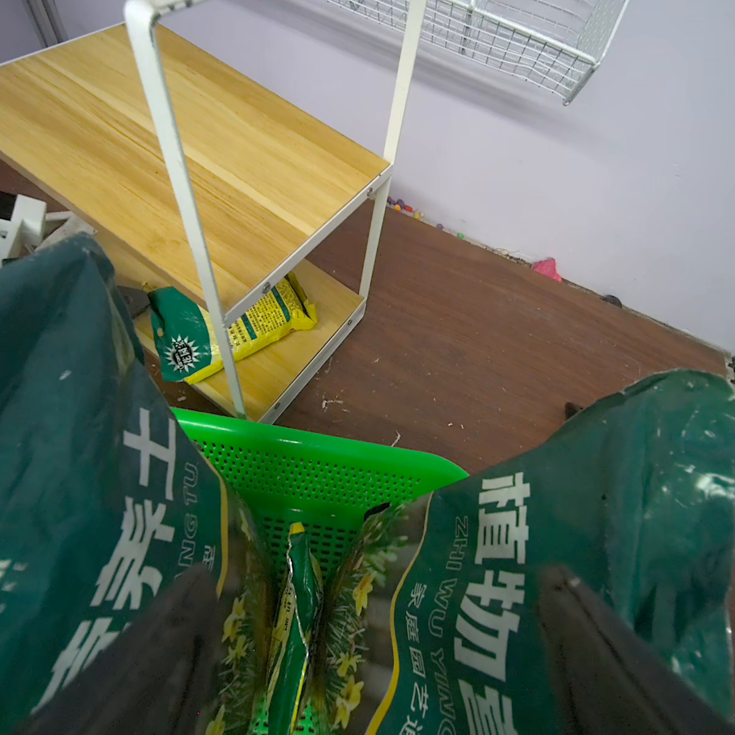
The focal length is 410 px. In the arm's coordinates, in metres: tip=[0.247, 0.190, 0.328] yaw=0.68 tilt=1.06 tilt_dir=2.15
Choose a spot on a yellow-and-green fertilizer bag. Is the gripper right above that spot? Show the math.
Yellow-and-green fertilizer bag: pixel (283, 312)
Where the gripper would land: (317, 630)
Offset right in the image ≈ -0.057 m
Offset up in the image ≈ 0.283 m
Image right, in the arm's axes = (cos(yaw), sin(yaw)) = (cos(0.68), sin(0.68)) = (0.778, 0.629)
Image up, in the arm's axes = (-sin(yaw), cos(yaw)) = (-0.629, 0.778)
Move = offset right × image right + offset up × image up = -0.057 × (0.778, 0.629) + 0.283 × (-0.629, 0.778) = (-0.222, 0.184) m
Target = tip + move = (0.247, 0.190) + (-0.222, 0.184) = (0.025, 0.374) m
Length of the move = √((-0.222)² + 0.184²) = 0.288 m
Lined up (within 0.02 m)? 0.288 ≥ 0.02, so no
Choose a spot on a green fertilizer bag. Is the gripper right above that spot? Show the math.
Green fertilizer bag: pixel (614, 503)
Where the gripper would land: (317, 630)
Offset right in the image ≈ 0.074 m
Offset up in the image ≈ 0.024 m
Image right, in the arm's axes = (cos(yaw), sin(yaw)) = (cos(0.68), sin(0.68)) = (0.778, 0.629)
Image up, in the arm's axes = (-sin(yaw), cos(yaw)) = (-0.629, 0.778)
Move = offset right × image right + offset up × image up = 0.074 × (0.778, 0.629) + 0.024 × (-0.629, 0.778) = (0.042, 0.065) m
Target = tip + move = (0.247, 0.190) + (0.042, 0.065) = (0.289, 0.255) m
Length of the move = √(0.042² + 0.065²) = 0.077 m
Lined up (within 0.02 m)? 0.077 ≥ 0.02, so no
